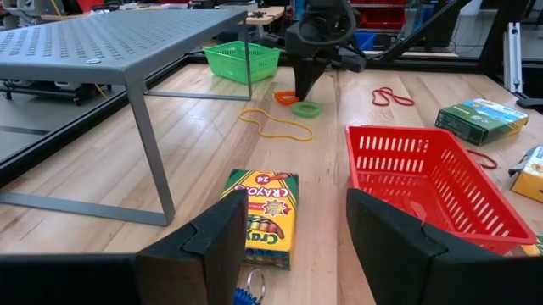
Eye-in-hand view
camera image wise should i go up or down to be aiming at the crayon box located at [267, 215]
Down.
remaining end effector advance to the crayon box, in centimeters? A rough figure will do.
11 cm.
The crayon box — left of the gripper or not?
Yes.
